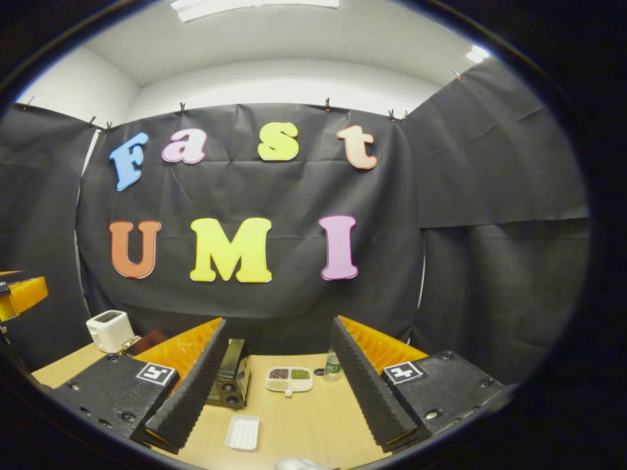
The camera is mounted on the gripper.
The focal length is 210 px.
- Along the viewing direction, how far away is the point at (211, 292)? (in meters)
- I'd estimate 0.759 meters.
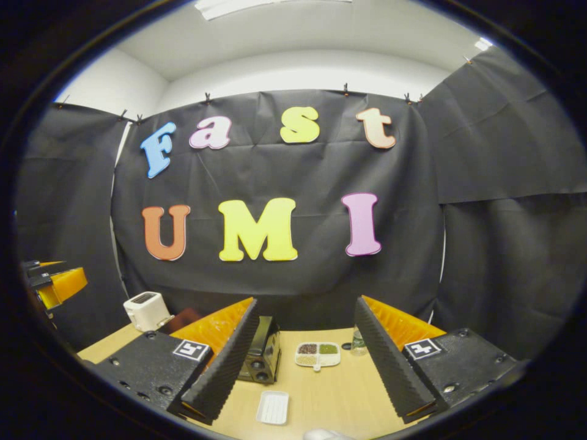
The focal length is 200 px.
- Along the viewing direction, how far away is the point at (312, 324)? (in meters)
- I'd estimate 0.786 meters.
